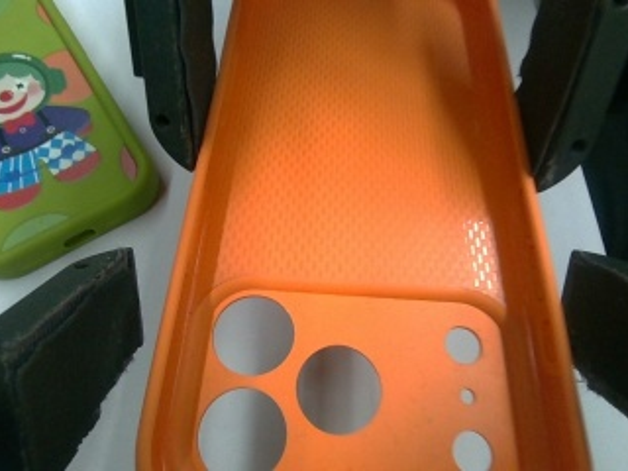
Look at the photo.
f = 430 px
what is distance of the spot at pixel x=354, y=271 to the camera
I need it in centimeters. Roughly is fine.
Around 9 centimeters.
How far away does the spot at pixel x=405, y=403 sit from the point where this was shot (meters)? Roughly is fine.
Roughly 0.08 meters.
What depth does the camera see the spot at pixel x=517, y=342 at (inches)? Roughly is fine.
Depth: 4 inches.
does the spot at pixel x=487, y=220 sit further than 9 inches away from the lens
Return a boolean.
false
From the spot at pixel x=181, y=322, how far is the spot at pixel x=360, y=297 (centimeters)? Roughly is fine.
4 centimeters or so.
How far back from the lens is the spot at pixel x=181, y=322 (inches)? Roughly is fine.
I'd say 3 inches.
